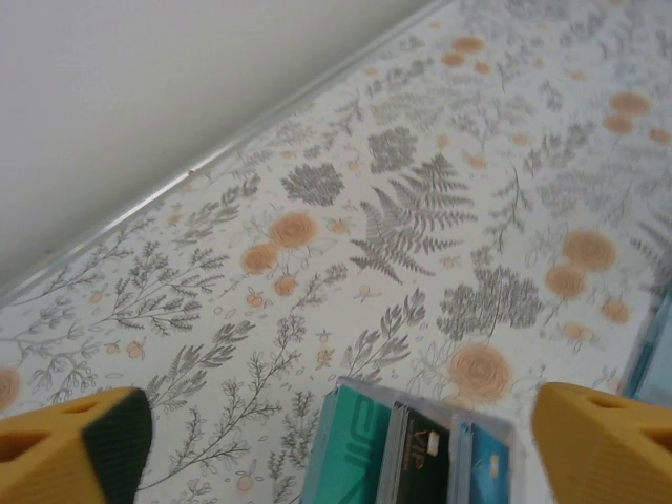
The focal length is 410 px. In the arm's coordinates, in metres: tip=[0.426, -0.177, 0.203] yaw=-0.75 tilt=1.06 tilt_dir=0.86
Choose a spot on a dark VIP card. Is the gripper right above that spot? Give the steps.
Dark VIP card: at (425, 464)
Where the gripper would land: (362, 481)
Offset right in the picture ≈ 0.034 m
Offset up in the picture ≈ 0.008 m
Picture right, in the arm's axes = (cos(yaw), sin(yaw)) = (cos(-0.75), sin(-0.75)) = (0.732, -0.682)
Picture up, in the arm's axes = (-sin(yaw), cos(yaw)) = (0.682, 0.732)
Move = offset right × picture right + offset up × picture up = 0.034 × (0.732, -0.682) + 0.008 × (0.682, 0.732) = (0.030, -0.017) m
New position = tip + move = (0.426, -0.177) + (0.030, -0.017) = (0.456, -0.194) m
Length of the move = √(0.030² + (-0.017)²) = 0.034 m
Lined up (within 0.02 m)? 0.034 ≥ 0.02, so no
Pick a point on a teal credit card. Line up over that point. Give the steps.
Teal credit card: at (347, 457)
Where the gripper would land: (362, 481)
Offset right in the picture ≈ -0.007 m
Offset up in the picture ≈ 0.011 m
Picture right, in the arm's axes = (cos(yaw), sin(yaw)) = (cos(-0.75), sin(-0.75)) = (0.732, -0.682)
Picture up, in the arm's axes = (-sin(yaw), cos(yaw)) = (0.682, 0.732)
Move = offset right × picture right + offset up × picture up = -0.007 × (0.732, -0.682) + 0.011 × (0.682, 0.732) = (0.002, 0.013) m
New position = tip + move = (0.426, -0.177) + (0.002, 0.013) = (0.428, -0.164) m
Length of the move = √(0.002² + 0.013²) = 0.013 m
Already lined up (within 0.02 m)? 0.013 < 0.02, so yes
